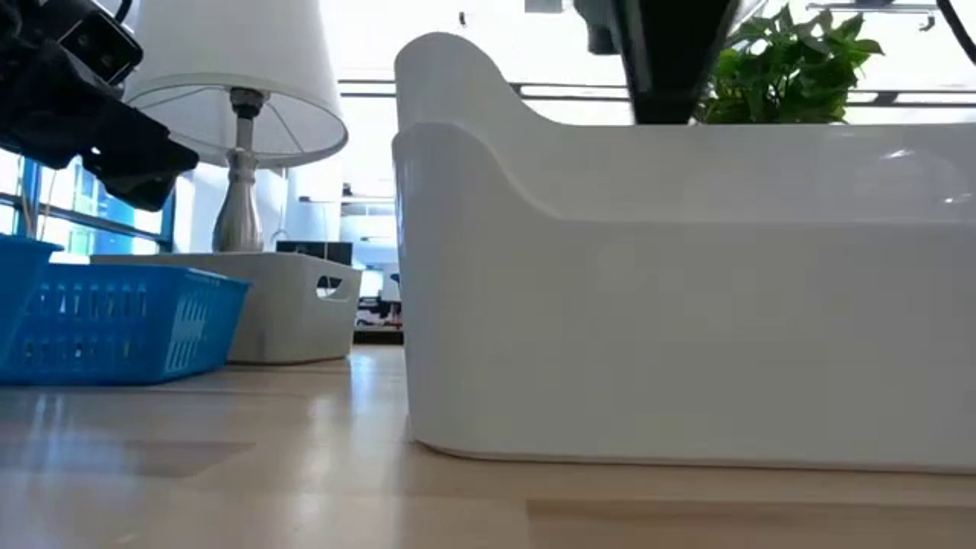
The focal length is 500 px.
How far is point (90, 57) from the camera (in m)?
0.351
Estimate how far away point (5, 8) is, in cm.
27.4
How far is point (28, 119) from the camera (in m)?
0.293
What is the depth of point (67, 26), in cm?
32.7
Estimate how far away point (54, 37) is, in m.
0.325
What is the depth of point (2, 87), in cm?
28.5
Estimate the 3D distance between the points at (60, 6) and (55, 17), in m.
0.009
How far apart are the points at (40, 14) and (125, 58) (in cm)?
5.1
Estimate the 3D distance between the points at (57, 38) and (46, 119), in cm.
7.0
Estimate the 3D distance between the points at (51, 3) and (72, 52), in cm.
3.1
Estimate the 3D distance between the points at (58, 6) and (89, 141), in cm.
10.9
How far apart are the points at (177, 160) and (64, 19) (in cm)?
11.2
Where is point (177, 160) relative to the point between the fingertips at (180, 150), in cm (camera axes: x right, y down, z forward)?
-1.0, 0.4, 1.4
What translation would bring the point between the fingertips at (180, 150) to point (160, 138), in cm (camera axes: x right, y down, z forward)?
-0.2, -0.3, -1.8
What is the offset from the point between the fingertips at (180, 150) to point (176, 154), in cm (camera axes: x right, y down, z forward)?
-1.2, 0.0, 1.5
